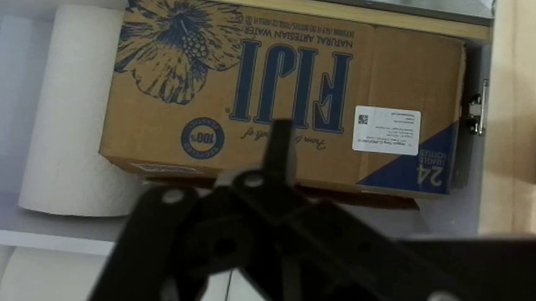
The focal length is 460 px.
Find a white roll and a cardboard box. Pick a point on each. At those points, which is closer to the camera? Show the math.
White roll: pixel (76, 185), depth ≈ 58.6 cm
Cardboard box: pixel (228, 66), depth ≈ 51.2 cm
Depths: 51.2 < 58.6
Closer to the camera: cardboard box
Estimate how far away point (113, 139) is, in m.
0.495
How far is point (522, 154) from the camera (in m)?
0.154
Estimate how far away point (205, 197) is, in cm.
11.5
